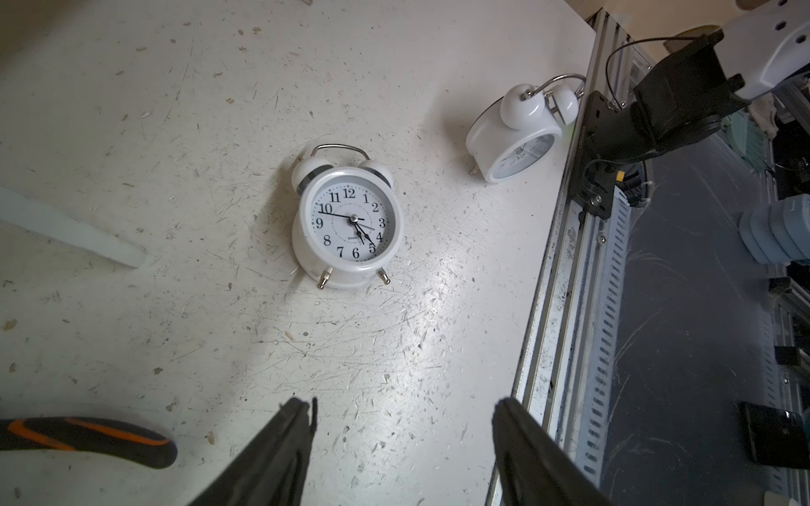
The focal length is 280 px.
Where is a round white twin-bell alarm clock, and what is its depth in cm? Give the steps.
Pixel: (347, 225)
Edges: (295, 216), (402, 216)
Span in the image = 402 - 295 = 107 px
Real span ≈ 8.0 cm
Distance = focal length * real span / span in the image = 280 * 8.0 / 107 = 20.9 cm
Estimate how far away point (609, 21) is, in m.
0.52
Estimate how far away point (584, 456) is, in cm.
29.0
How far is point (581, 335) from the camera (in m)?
0.33
